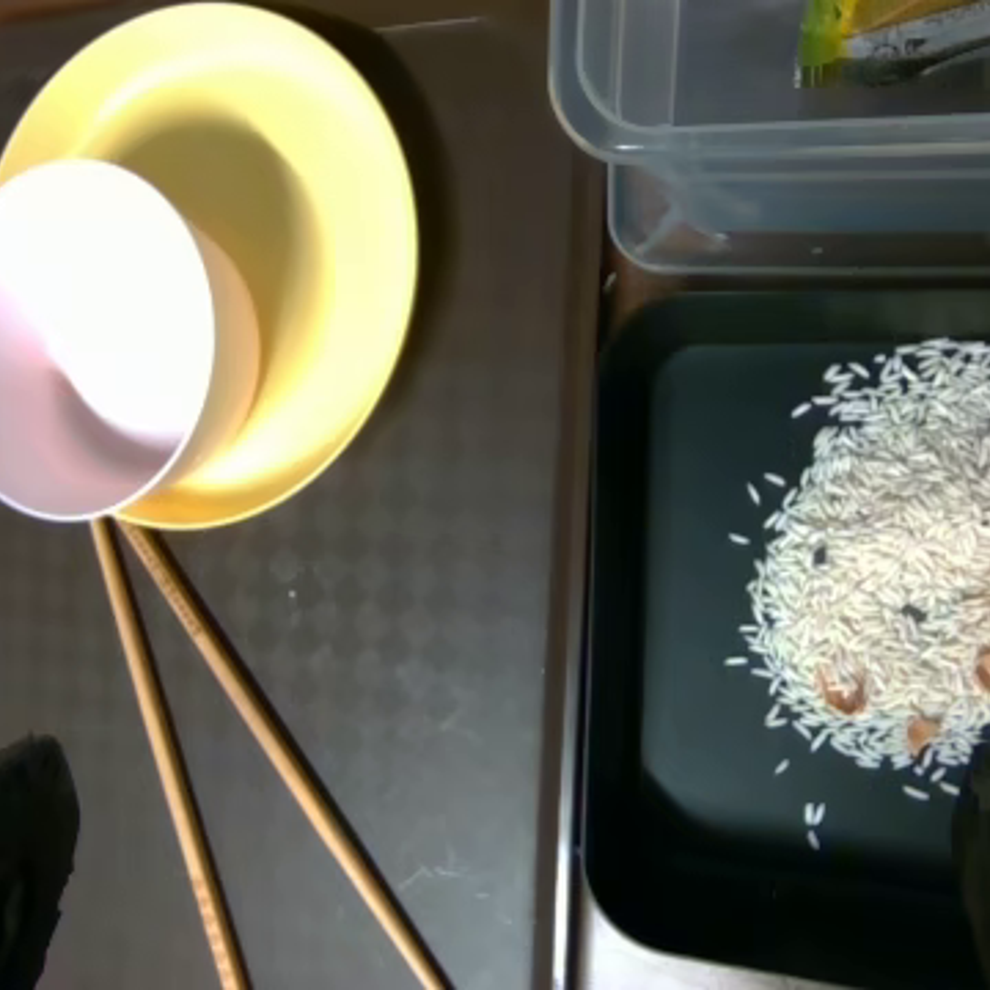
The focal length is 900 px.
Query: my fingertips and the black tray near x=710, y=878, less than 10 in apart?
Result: yes
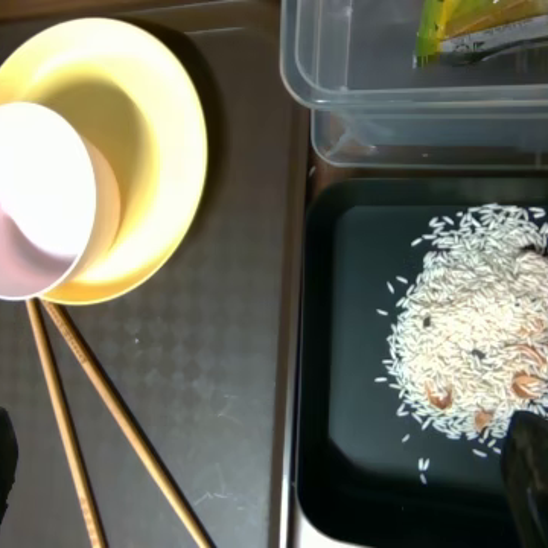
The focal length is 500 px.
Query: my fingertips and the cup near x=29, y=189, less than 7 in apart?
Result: no
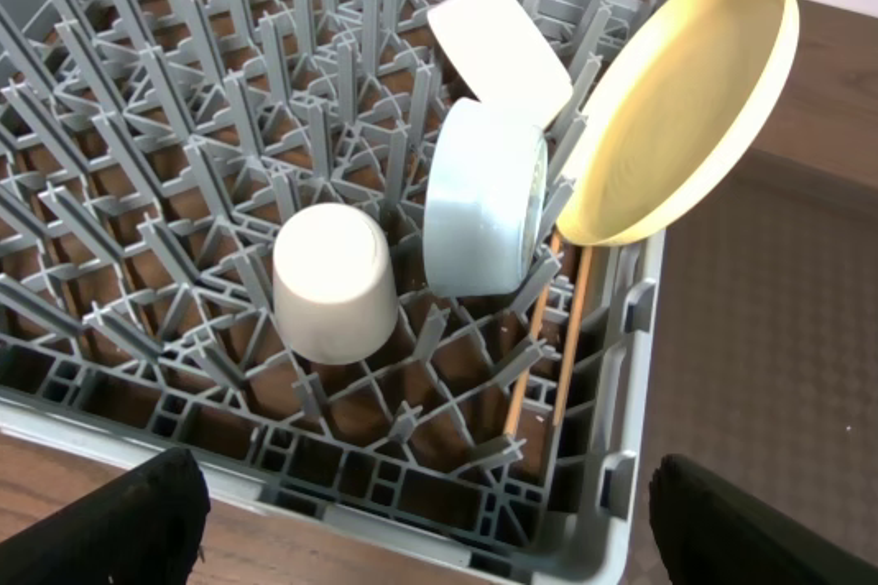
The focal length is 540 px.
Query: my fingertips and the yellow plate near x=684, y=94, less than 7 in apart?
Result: no
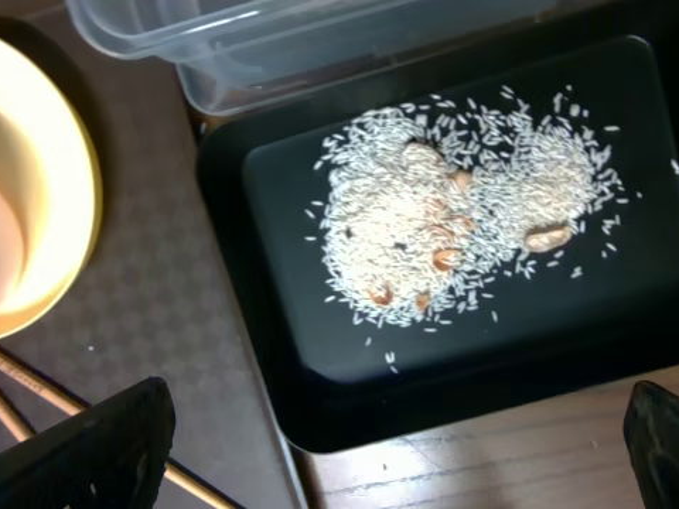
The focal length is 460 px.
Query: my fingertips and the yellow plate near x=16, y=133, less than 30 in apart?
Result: yes
